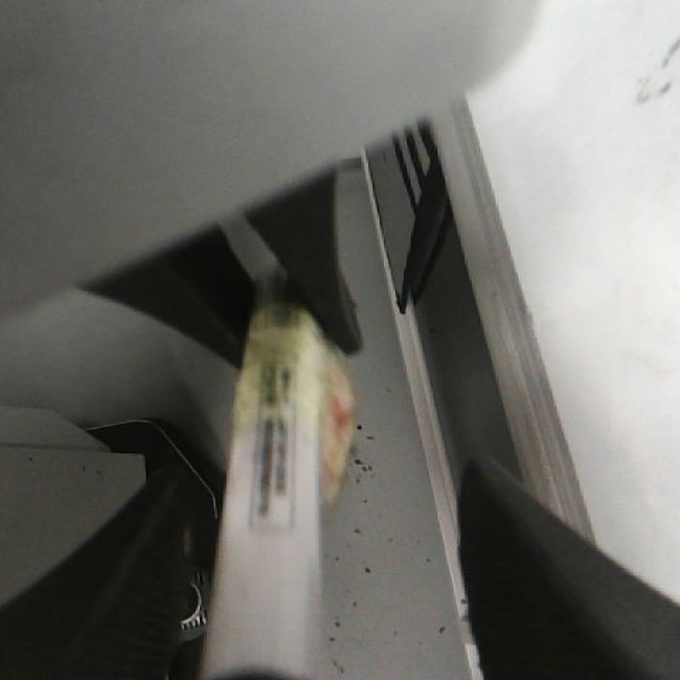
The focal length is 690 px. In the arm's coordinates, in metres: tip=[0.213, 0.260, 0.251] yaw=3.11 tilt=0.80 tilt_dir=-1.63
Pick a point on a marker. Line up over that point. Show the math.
Marker: at (274, 539)
Going straight down, the gripper lands at: (332, 513)
Gap right in the image ≈ -0.009 m
Gap up in the image ≈ -0.006 m
Image right, in the arm's axes = (cos(yaw), sin(yaw)) = (cos(3.11), sin(3.11)) = (-1.000, 0.032)
Image up, in the arm's axes = (-sin(yaw), cos(yaw)) = (-0.032, -1.000)
Move = gap right * image right + gap up * image up = -0.009 * (-1.000, 0.032) + (-0.006) * (-0.032, -1.000) = (0.009, 0.006) m
New position = tip + move = (0.213, 0.260) + (0.009, 0.006) = (0.222, 0.266) m
Length of the move = sqrt(0.009^2 + 0.006^2) = 0.011 m
Already lined up (within 0.02 m)? 0.011 < 0.02, so yes
